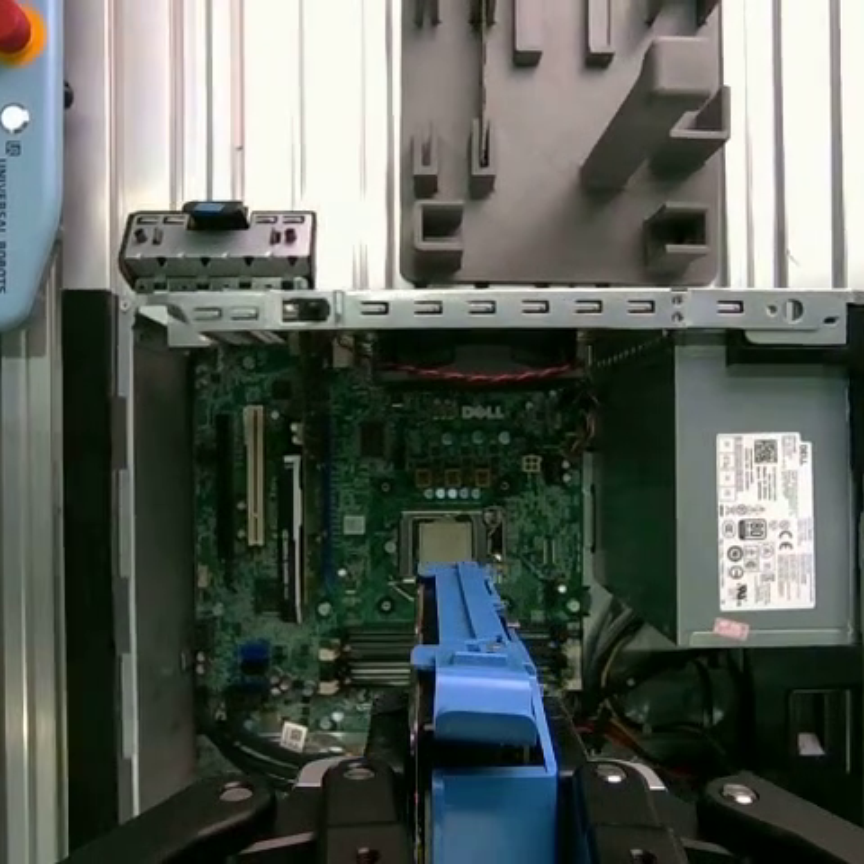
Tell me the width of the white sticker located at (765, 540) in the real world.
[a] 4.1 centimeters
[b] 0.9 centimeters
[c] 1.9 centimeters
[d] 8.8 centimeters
a
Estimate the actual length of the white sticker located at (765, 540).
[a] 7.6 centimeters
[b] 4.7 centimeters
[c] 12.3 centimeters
a
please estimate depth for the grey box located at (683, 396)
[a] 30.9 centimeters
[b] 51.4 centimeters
a
